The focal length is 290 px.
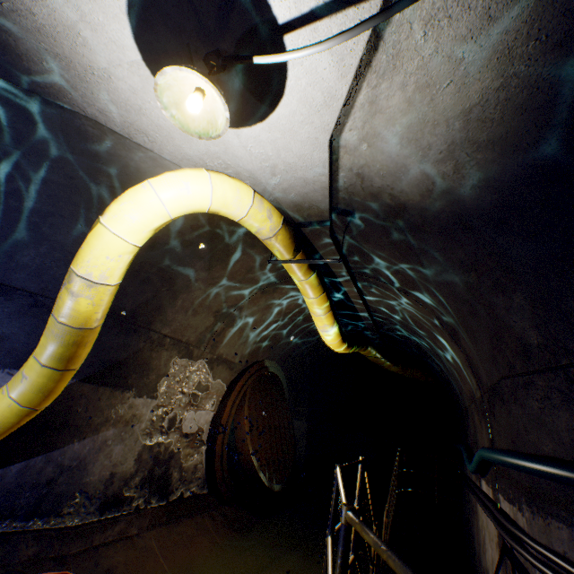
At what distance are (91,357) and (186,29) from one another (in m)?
3.85

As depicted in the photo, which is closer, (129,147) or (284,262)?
(129,147)

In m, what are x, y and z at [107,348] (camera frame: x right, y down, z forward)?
(-2.50, 0.86, 4.00)

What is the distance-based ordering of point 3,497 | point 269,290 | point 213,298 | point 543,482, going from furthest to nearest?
point 269,290 > point 213,298 > point 3,497 > point 543,482

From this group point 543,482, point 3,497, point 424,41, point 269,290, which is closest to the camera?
point 424,41

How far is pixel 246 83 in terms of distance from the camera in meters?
2.15

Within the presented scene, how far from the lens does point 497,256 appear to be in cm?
216

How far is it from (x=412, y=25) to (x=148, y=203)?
229 cm

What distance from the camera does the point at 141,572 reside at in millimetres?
3734

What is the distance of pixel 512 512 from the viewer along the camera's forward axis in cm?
245

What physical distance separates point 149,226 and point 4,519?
3671mm

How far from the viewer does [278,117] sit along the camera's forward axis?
2.34 metres

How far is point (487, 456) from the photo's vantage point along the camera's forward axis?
270 cm

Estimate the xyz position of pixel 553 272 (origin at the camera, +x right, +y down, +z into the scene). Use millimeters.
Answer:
(1660, -92, 1785)

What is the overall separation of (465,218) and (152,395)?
4.74 m

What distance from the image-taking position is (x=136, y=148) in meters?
3.13

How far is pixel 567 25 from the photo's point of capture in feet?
4.40

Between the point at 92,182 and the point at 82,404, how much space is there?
283cm

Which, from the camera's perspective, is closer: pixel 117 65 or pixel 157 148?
pixel 117 65

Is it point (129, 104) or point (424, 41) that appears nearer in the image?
point (424, 41)

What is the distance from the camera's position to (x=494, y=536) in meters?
3.14

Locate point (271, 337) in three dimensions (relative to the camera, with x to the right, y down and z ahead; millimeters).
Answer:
(-374, 1206, 6832)

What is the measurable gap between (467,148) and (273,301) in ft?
14.4
